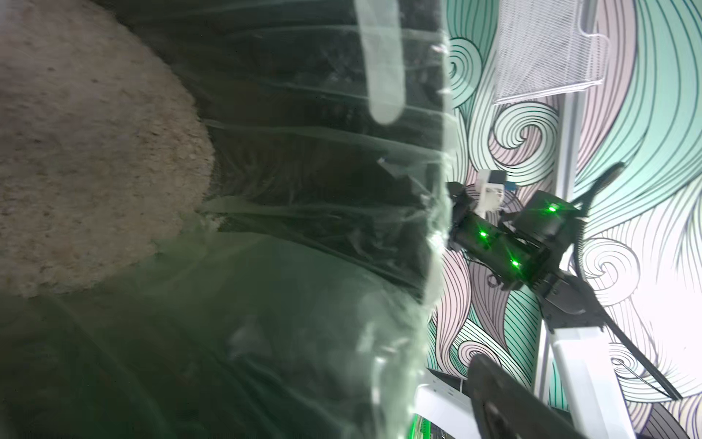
27 centimetres — is the oatmeal at 95,151 closer than that to the camera? Yes or no?
Answer: yes
How far away does the surface at 633,248 sit from the point where this was shot in cm?
Answer: ~49.3 centimetres
Between the surface at 181,170 and the surface at 527,394, which is at greater depth?
Answer: the surface at 181,170
